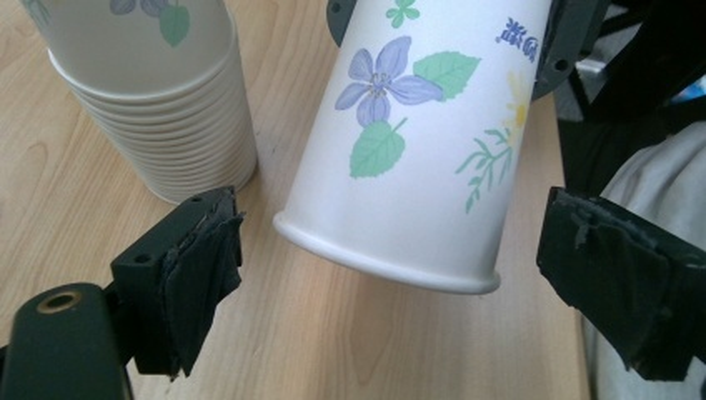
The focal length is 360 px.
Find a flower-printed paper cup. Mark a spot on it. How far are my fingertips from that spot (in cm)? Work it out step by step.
Where the fingertips would meet: pixel (383, 224), depth: about 11.4 cm
Flower-printed paper cup: pixel (395, 209), depth: about 8.9 cm
Forward = object depth - fingertip depth = 8.9 - 11.4 = -2.5 cm
Right of the fingertips: about 0.1 cm
Down from the fingertips: about -0.5 cm
Total distance = sqrt(forward^2 + right^2 + down^2) = sqrt((-2.5)^2 + 0.1^2 + (-0.5)^2) = 2.6 cm
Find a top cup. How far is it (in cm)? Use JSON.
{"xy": [135, 47], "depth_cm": 12.2}
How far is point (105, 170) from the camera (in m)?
0.223
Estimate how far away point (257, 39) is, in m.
0.288
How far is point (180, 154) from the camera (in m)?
0.172
